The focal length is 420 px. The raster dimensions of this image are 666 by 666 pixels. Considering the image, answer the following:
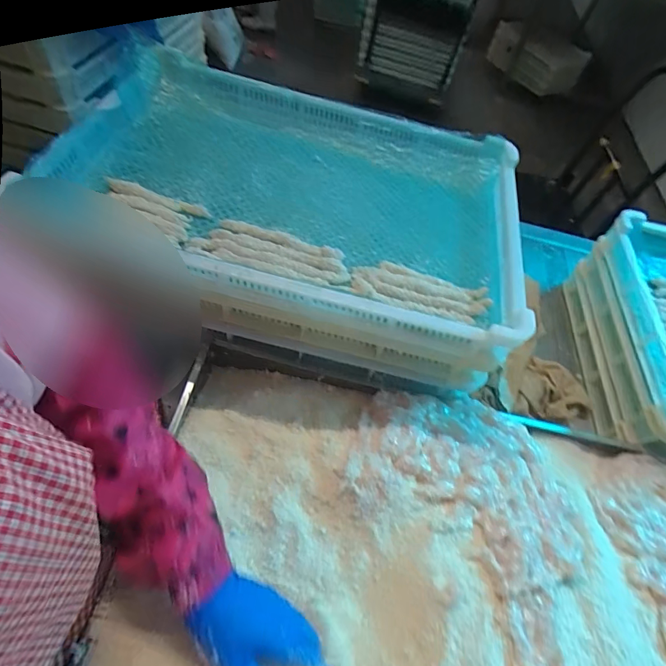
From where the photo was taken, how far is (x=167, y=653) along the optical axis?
0.367 meters

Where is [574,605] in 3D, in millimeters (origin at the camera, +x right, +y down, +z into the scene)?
(246, 278, 423)

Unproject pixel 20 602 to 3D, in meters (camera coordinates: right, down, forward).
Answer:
(-0.166, 0.143, 0.220)

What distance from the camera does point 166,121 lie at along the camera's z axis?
2.076ft

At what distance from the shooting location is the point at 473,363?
49.4 centimetres

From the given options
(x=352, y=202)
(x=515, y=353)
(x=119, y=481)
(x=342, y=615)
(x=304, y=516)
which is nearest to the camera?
(x=119, y=481)

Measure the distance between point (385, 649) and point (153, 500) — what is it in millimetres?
263

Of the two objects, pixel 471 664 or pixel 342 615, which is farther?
pixel 342 615

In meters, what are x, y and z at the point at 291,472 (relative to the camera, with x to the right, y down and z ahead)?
(-0.048, 0.164, 0.488)

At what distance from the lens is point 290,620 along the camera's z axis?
0.382 meters

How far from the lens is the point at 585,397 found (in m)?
0.668

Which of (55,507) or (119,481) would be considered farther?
(119,481)

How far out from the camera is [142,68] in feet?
2.063

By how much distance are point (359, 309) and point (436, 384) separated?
6.28 inches

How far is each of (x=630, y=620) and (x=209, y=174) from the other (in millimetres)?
724

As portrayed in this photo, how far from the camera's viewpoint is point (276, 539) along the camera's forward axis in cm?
45.3

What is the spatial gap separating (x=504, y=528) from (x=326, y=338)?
0.287m

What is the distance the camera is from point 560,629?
40.4cm

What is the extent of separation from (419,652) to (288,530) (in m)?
0.168

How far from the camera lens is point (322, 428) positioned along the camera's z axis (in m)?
0.527

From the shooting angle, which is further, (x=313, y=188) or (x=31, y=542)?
(x=313, y=188)

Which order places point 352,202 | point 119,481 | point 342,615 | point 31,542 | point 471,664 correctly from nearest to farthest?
point 31,542
point 119,481
point 471,664
point 342,615
point 352,202

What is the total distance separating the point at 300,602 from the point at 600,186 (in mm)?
2150
